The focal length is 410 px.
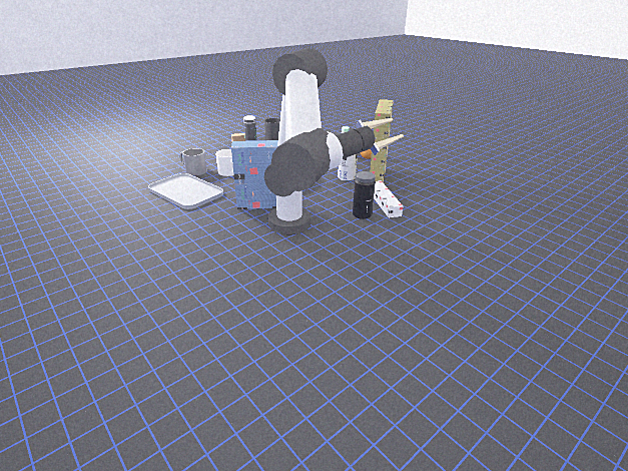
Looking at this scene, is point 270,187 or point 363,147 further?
point 270,187

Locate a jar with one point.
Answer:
(364, 194)

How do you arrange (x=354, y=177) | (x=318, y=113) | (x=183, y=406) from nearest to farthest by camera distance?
(x=183, y=406), (x=318, y=113), (x=354, y=177)

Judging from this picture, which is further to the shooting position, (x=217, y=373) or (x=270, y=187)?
(x=270, y=187)

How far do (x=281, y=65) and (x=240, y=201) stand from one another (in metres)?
0.50

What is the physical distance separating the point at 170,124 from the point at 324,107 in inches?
35.44

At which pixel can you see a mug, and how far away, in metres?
[194,162], 1.560 metres

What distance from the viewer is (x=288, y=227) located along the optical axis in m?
1.21

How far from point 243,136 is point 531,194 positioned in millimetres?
1220

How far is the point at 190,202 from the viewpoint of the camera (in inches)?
54.57

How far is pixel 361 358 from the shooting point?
0.83 metres

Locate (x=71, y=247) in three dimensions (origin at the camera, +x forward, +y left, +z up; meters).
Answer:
(1.156, 0.694, -0.033)

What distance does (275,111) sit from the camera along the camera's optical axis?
2.38m

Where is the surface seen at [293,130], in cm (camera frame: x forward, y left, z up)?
(84.5, 4.2, 21.9)

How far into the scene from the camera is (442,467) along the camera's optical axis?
64.2 cm

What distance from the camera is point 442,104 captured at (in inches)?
100.34

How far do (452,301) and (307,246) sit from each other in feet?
1.38

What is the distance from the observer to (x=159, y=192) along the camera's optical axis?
1424mm

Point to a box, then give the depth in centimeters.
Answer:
(381, 134), 140.2 centimeters

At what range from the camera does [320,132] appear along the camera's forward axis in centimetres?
84.0
